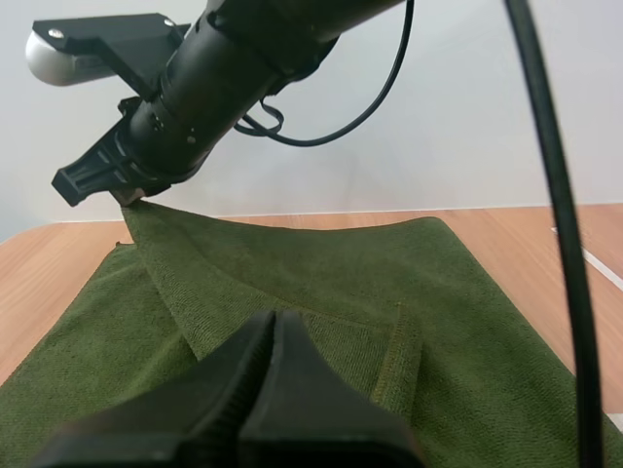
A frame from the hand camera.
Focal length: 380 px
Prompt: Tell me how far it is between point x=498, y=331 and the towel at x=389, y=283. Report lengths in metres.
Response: It's about 0.103 m.

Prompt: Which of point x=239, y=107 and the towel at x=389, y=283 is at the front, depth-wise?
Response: It's point x=239, y=107.

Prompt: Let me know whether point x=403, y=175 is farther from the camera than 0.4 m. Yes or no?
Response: yes

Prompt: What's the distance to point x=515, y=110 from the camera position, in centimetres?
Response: Depth: 43.7 cm.

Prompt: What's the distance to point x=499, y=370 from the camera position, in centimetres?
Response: Close to 27.4 cm.

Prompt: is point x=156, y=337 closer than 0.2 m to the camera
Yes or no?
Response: no

